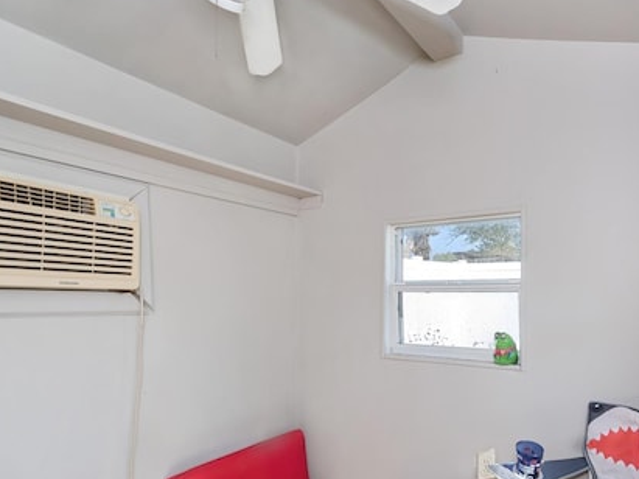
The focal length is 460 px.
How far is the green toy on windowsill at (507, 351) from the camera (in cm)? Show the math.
Endpoints: (504, 331), (504, 365)
Actual size ≈ 17.1 cm
Apparent size = 365 - 331 = 34 px
Depth = focal length × actual size / apparent size = 460 × 17.1 / 34 = 231.4 cm
